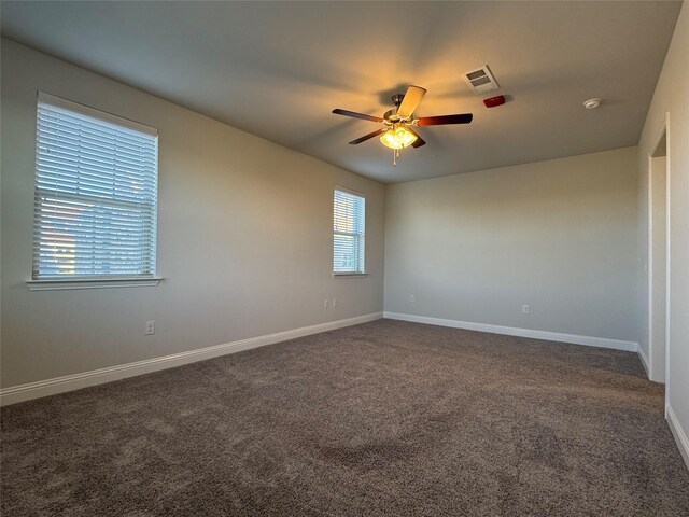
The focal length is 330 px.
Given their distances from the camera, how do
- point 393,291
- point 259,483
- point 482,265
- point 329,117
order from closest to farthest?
point 259,483 → point 329,117 → point 482,265 → point 393,291

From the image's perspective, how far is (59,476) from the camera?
160 centimetres

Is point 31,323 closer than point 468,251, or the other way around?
point 31,323

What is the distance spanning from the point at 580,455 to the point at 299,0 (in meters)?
3.03

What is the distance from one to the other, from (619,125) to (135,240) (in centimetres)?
501

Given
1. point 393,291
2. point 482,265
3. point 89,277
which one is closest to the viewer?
point 89,277

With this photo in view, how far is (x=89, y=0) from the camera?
197 centimetres

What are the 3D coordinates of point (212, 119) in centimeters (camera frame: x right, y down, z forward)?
(-141, -149, 357)

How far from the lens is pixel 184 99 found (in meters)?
3.15

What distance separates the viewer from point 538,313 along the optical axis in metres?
4.77

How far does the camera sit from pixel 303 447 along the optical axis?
188 cm

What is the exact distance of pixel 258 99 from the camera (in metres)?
3.12

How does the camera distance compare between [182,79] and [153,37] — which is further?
[182,79]

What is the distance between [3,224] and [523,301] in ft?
18.7

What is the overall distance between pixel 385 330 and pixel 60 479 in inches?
161

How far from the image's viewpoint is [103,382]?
110 inches

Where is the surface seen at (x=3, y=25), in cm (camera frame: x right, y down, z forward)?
(-224, -153, 219)

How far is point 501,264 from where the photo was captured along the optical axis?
5109 millimetres

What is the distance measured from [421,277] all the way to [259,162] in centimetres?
337

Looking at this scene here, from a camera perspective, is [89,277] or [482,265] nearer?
[89,277]

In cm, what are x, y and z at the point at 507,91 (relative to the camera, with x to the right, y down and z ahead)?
(140, -144, 286)

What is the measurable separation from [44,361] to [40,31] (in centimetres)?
233

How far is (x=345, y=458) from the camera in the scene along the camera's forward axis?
1784 mm
